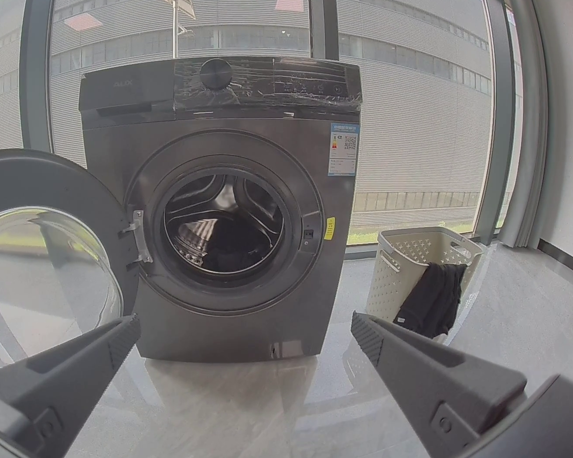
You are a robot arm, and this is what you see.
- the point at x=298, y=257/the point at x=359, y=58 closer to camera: the point at x=298, y=257
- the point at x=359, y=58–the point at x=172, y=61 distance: 1005 mm
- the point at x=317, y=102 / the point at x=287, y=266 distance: 370 mm
